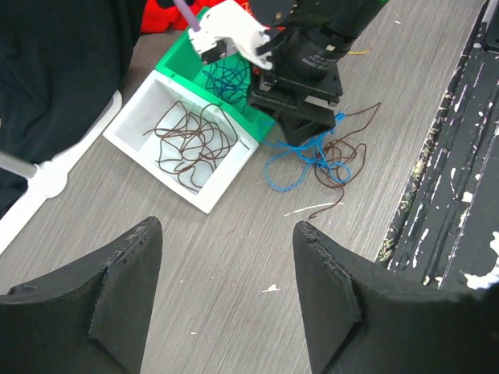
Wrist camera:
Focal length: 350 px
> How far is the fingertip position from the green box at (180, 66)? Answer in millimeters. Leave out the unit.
425
